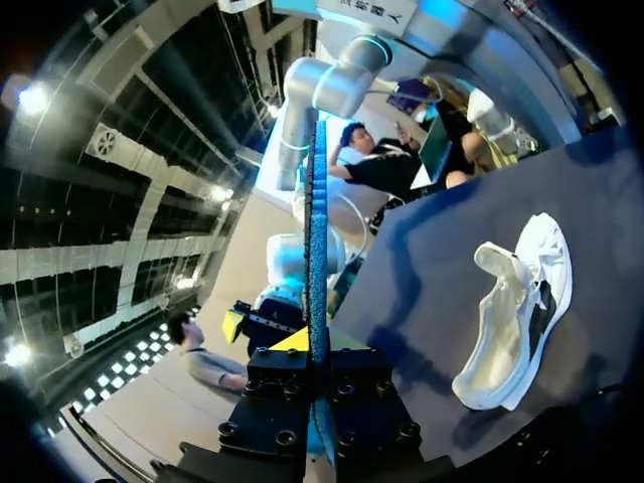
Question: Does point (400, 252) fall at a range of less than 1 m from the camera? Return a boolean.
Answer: True

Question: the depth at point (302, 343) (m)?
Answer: Roughly 0.093 m

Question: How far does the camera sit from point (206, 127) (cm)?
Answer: Roughly 381.3 cm

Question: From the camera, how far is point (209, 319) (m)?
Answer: Roughly 2.322 m

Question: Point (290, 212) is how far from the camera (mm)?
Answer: Roughly 2425 mm

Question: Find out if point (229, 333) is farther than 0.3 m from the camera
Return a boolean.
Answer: False

